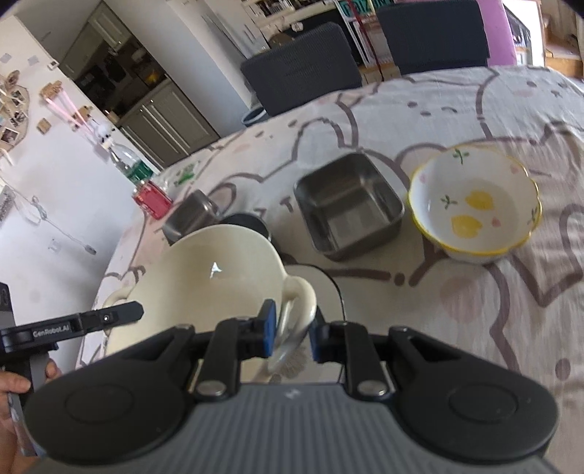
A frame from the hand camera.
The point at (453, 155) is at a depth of 0.272 m.
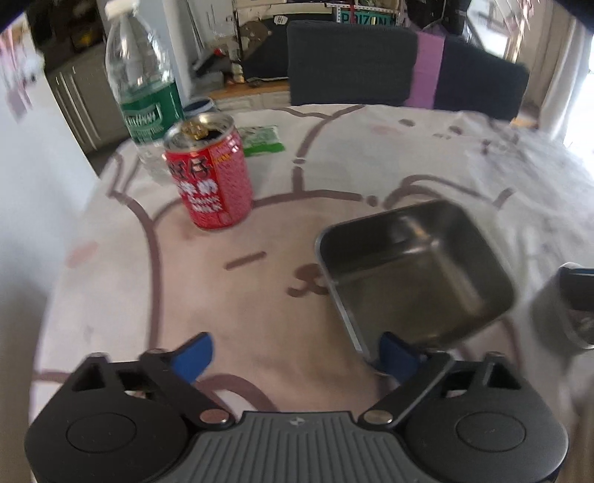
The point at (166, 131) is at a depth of 0.237 m.
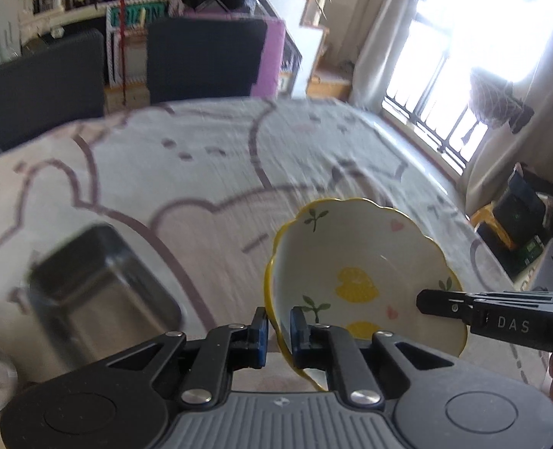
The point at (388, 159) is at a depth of 0.489 m.
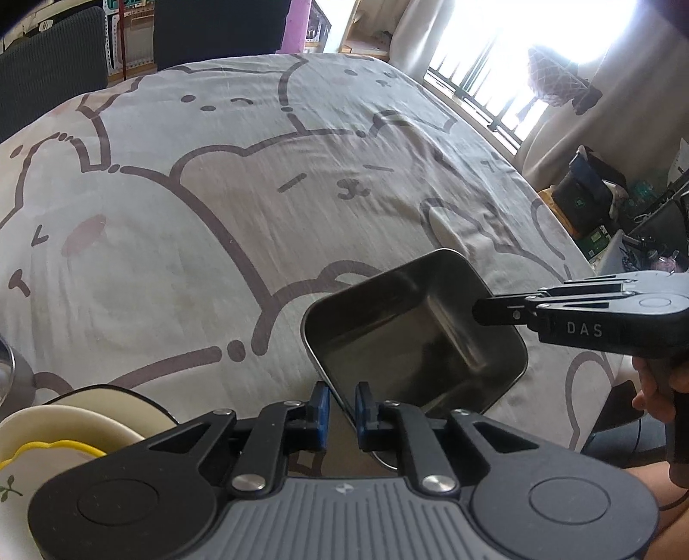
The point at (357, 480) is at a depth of 0.060 m.
